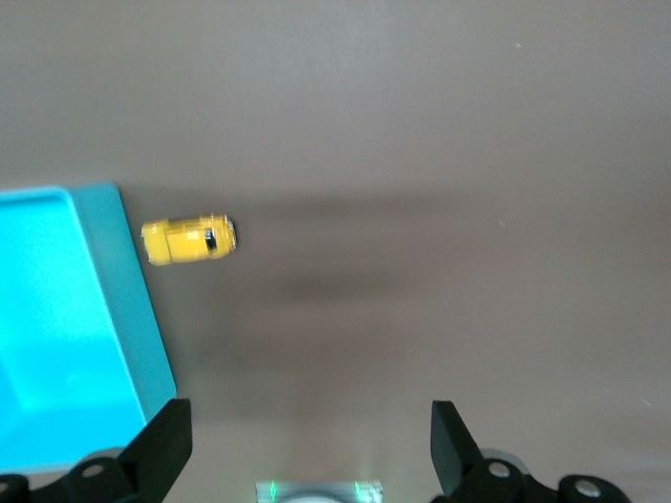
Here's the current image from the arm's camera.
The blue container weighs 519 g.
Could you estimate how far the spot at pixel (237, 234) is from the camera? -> About 19.4 in
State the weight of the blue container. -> 519 g
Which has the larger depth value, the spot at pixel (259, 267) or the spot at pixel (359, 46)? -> The spot at pixel (259, 267)
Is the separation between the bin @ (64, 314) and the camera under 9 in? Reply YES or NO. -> NO
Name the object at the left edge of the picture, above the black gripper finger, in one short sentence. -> It is a bright blue plastic bin.
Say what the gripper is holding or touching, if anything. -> Nothing visible.
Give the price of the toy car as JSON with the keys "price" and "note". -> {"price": null, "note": "The photo doesn't show the price, so I can't tell."}
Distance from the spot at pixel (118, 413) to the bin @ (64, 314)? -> About 6.0 in
